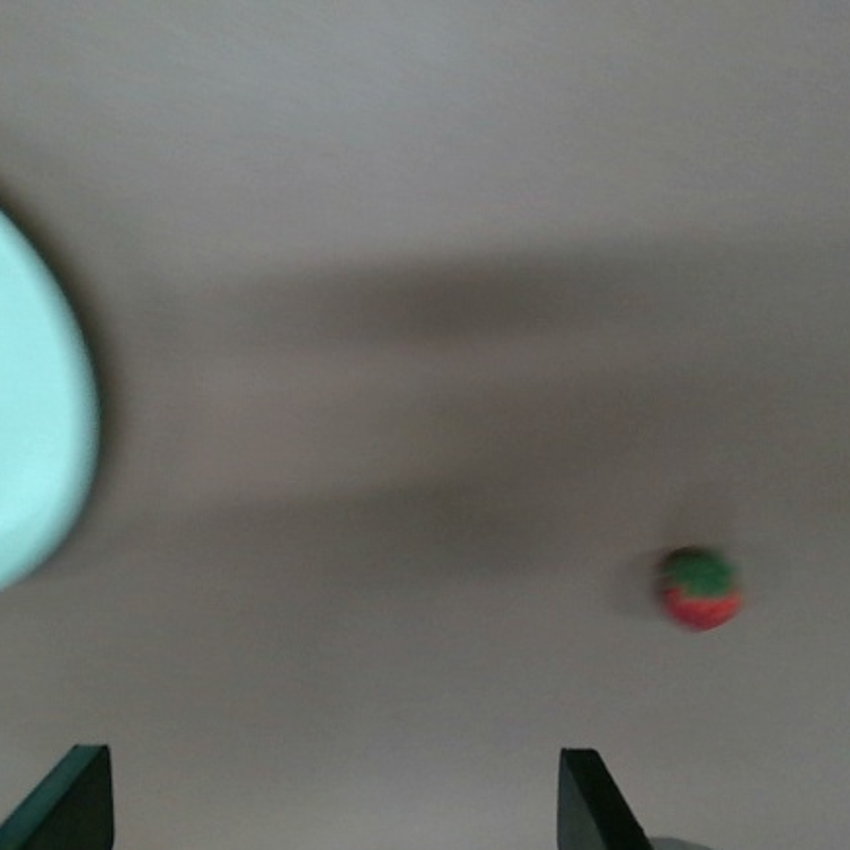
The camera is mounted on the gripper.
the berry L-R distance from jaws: 141 millimeters to the right
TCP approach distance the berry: 151 millimeters
